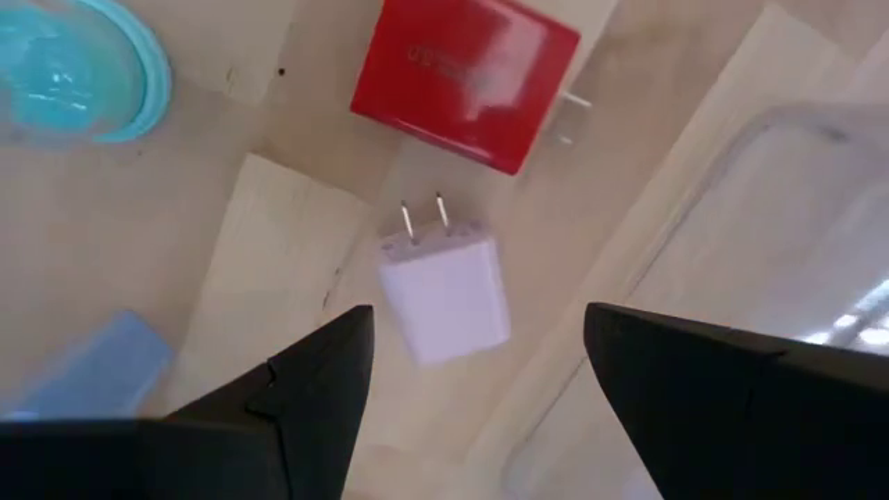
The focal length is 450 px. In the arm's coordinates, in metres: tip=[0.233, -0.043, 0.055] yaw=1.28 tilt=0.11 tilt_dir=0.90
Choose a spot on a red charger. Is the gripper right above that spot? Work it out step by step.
Red charger: at (467, 60)
Where the gripper would land: (455, 233)
Offset right in the image ≈ 0.000 m
Offset up in the image ≈ 0.059 m
Image right, in the arm's axes = (cos(yaw), sin(yaw)) = (cos(1.28), sin(1.28)) = (0.287, 0.958)
Image up, in the arm's axes = (-sin(yaw), cos(yaw)) = (-0.958, 0.287)
Move = offset right × image right + offset up × image up = 0.000 × (0.287, 0.958) + 0.059 × (-0.958, 0.287) = (-0.057, 0.017) m
New position = tip + move = (0.233, -0.043) + (-0.057, 0.017) = (0.176, -0.026) m
Distance to move = √((-0.057)² + 0.017²) = 0.059 m
Lined up (within 0.02 m)? 0.059 ≥ 0.02, so no
